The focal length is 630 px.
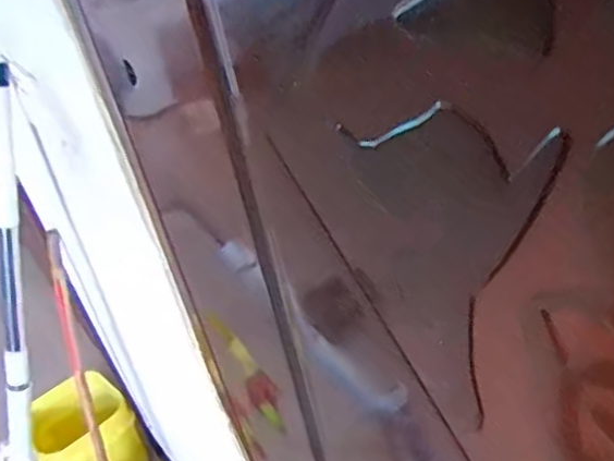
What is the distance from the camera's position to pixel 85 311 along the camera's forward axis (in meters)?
1.623

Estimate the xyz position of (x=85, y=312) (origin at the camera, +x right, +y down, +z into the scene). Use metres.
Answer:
(-0.536, 0.202, 1.622)

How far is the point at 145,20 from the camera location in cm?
73.0

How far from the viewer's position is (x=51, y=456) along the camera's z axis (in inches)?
66.43

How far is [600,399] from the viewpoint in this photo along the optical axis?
21.6 centimetres

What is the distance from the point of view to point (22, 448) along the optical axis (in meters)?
1.060

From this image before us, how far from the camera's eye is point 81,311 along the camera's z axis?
1.615 m

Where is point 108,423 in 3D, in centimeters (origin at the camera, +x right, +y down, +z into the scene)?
(-51.9, 51.2, 173.2)

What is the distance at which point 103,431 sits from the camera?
1731 millimetres

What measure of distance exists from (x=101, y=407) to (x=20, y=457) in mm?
700

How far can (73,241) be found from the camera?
1.406 m

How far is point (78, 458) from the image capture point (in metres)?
1.718

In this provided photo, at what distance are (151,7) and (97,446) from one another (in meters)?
1.353

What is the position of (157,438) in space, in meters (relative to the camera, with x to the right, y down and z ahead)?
(-0.402, 0.569, 1.767)
